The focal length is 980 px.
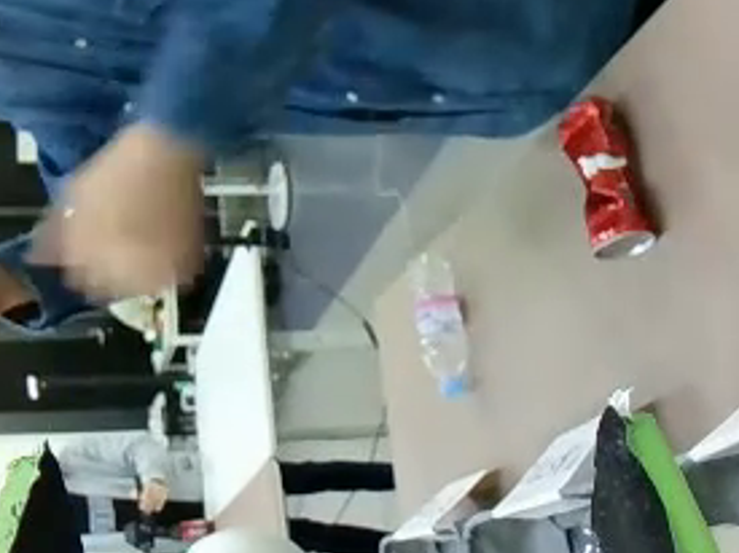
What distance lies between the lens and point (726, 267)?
0.686 meters

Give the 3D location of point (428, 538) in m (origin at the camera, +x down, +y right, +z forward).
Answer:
(0.279, 0.065, 1.015)

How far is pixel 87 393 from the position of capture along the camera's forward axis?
17.450ft

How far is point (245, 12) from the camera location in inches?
26.05

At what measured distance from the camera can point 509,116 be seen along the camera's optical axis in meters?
0.901

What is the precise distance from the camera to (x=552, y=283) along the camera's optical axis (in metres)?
0.940

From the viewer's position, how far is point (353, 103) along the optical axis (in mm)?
853

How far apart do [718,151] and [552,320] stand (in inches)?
11.57

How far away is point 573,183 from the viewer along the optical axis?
35.59 inches

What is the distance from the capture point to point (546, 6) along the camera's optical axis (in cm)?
80.2

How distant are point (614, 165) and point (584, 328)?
175 millimetres

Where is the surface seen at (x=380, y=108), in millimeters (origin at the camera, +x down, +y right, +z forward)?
(-151, 10, 871)

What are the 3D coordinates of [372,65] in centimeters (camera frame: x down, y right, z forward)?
(-17.7, 0.3, 80.8)

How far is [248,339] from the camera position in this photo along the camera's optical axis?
2.305 metres
